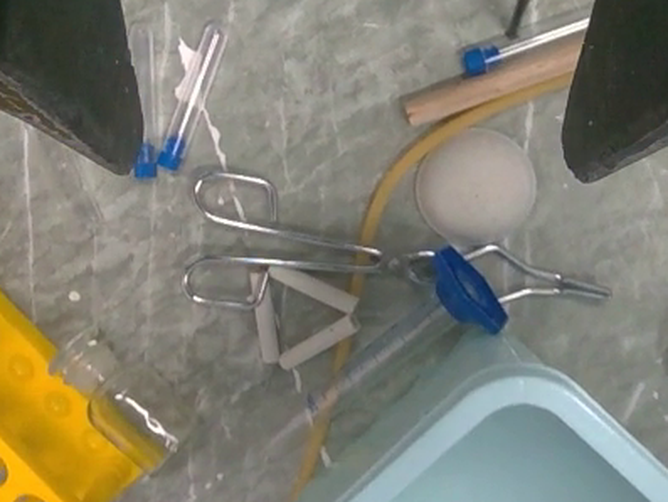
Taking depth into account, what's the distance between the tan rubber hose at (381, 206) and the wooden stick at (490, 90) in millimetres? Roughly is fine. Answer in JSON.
{"estimate_mm": 85}
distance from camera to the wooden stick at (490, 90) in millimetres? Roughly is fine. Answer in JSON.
{"estimate_mm": 379}
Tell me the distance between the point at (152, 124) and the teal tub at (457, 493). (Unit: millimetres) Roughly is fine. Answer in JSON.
{"estimate_mm": 284}
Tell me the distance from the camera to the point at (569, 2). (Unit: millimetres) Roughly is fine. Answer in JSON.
{"estimate_mm": 376}
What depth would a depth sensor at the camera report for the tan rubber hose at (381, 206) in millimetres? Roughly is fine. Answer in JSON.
{"estimate_mm": 406}
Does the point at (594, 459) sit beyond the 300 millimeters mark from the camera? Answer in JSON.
{"estimate": true}
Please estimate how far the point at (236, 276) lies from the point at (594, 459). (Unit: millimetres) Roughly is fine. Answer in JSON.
{"estimate_mm": 237}
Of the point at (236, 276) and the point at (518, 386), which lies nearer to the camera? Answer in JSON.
{"estimate": "point at (518, 386)"}
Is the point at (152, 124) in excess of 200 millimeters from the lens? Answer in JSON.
{"estimate": true}
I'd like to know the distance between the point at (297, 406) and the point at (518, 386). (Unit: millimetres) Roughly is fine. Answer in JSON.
{"estimate_mm": 198}
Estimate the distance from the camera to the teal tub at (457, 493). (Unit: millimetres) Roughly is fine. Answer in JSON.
{"estimate_mm": 441}
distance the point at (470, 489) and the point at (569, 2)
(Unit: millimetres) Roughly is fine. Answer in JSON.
{"estimate_mm": 283}
